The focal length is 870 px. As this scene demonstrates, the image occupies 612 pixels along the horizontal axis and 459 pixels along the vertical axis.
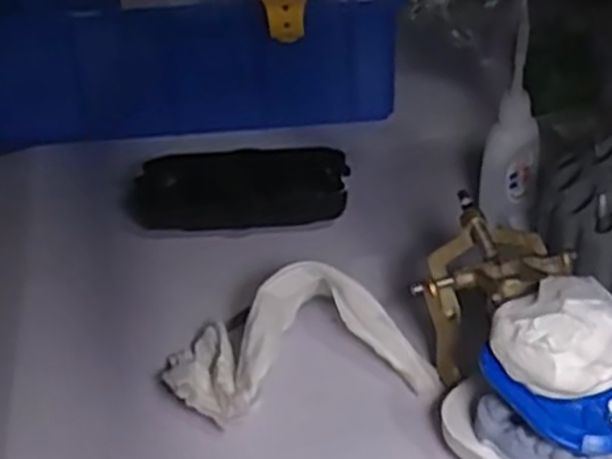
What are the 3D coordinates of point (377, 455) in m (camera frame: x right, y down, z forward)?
(0.028, 0.090, 0.342)

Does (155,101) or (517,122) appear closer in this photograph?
(517,122)

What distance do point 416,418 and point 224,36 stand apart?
0.950 ft

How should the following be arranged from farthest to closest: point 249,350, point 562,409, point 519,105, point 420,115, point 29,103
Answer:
1. point 29,103
2. point 420,115
3. point 519,105
4. point 249,350
5. point 562,409

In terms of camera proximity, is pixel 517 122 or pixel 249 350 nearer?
pixel 249 350

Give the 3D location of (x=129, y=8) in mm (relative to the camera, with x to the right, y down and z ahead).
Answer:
(-104, -131, 526)

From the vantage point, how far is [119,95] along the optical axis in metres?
0.601

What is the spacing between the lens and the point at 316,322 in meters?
0.414

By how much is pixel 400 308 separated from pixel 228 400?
0.106 meters

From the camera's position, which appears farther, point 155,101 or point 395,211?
point 155,101

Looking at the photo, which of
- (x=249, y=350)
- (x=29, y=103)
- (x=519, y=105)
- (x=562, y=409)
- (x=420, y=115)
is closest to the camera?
(x=562, y=409)

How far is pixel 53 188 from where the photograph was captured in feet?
1.697

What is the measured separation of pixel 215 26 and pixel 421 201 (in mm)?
171

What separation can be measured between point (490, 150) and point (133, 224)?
19.9 centimetres

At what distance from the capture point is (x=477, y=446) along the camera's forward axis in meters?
0.317

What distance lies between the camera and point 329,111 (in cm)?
56.5

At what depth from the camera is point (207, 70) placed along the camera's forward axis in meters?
0.578

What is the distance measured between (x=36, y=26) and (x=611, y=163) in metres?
0.341

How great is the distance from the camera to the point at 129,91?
0.599 meters

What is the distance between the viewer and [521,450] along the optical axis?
0.304m

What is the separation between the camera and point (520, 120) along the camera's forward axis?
0.440 m

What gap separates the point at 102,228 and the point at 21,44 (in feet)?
0.476

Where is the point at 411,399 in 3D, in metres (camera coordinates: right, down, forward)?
(0.045, 0.072, 0.365)
